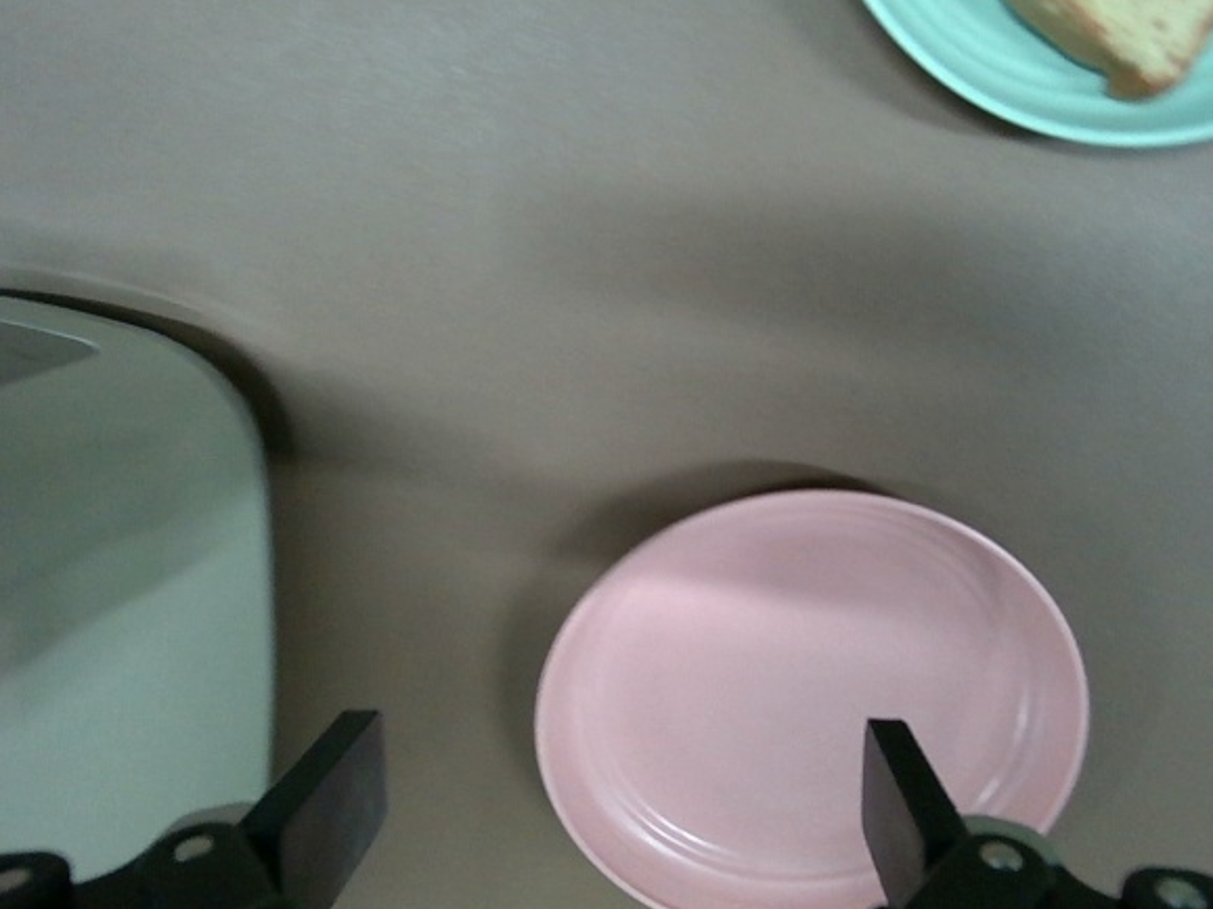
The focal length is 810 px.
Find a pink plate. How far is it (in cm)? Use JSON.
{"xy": [715, 681], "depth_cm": 31.1}
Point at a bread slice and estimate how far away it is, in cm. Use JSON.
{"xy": [1134, 11], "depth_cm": 21.4}
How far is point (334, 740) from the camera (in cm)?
13.6
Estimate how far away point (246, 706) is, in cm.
27.7
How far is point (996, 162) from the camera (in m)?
0.250
